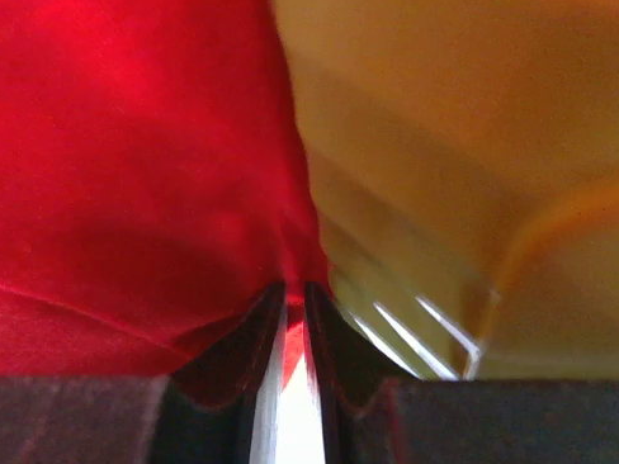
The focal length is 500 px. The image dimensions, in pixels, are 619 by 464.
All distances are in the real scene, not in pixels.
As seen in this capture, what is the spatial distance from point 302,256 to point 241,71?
5.5cm

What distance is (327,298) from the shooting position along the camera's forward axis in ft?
0.419

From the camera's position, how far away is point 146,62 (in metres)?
0.115

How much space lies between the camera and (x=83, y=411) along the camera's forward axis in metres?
0.034

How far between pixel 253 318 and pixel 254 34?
0.223ft

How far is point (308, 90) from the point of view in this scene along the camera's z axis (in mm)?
123

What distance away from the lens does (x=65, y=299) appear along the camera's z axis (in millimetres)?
135

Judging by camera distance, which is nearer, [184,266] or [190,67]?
[190,67]

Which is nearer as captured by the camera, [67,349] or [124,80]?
[124,80]

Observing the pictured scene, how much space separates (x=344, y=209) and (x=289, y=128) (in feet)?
0.086

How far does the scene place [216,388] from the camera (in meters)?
0.076

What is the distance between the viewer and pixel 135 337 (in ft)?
0.468

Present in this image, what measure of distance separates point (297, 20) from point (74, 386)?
99 millimetres

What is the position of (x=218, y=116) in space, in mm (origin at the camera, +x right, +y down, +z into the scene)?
(-23, -29, 125)

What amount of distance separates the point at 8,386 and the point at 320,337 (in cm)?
7.2

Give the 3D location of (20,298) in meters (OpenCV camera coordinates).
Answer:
(-0.079, 0.018, 0.134)

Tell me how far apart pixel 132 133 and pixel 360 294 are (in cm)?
7.7

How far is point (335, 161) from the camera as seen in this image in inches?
5.07

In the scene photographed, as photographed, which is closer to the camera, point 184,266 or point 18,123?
point 18,123

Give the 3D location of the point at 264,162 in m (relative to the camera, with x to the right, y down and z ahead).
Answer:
(-0.012, -0.019, 0.134)

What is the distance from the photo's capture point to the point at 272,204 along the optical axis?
0.455 feet
